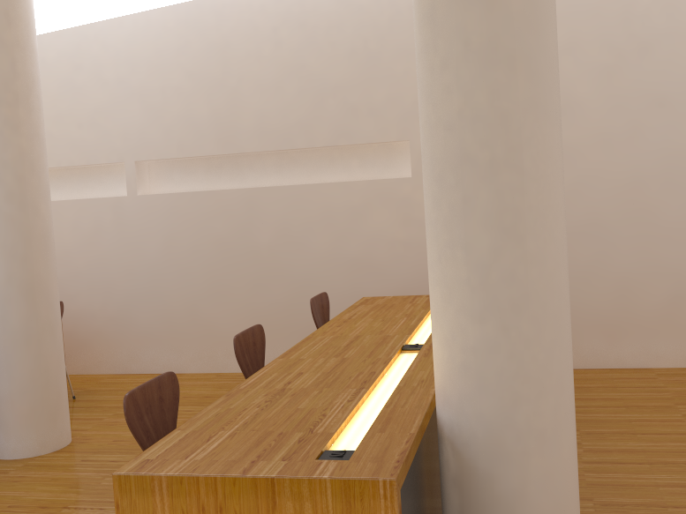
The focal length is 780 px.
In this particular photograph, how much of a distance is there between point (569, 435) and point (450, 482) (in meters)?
0.38

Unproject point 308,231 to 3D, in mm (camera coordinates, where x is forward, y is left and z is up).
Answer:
(5698, 250, 187)

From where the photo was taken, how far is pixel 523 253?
7.26 ft

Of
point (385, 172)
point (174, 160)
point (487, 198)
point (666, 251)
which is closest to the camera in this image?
point (487, 198)

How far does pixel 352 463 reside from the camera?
2.04 meters

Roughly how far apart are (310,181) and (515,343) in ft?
12.5

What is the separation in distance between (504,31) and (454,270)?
27.2 inches

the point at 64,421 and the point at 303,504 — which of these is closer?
the point at 303,504

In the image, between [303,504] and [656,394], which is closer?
[303,504]

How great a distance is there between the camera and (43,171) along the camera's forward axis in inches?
169

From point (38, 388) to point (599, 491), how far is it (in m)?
2.88

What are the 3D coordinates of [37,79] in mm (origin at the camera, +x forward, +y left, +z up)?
(4260, 1659, 965)

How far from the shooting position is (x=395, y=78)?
5447 mm

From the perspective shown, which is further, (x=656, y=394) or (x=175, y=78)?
(x=175, y=78)

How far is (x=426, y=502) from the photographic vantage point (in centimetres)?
246

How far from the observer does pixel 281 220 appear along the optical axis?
5.74 metres

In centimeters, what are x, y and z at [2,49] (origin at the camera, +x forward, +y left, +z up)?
(408, 177, 108)

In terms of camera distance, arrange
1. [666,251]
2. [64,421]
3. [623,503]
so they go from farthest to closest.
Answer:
[666,251]
[64,421]
[623,503]

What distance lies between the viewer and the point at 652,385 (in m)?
4.80

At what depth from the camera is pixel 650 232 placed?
515 centimetres

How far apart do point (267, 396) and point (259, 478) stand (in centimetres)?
79

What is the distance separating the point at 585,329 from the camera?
531 centimetres

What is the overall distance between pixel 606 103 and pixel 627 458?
8.22ft
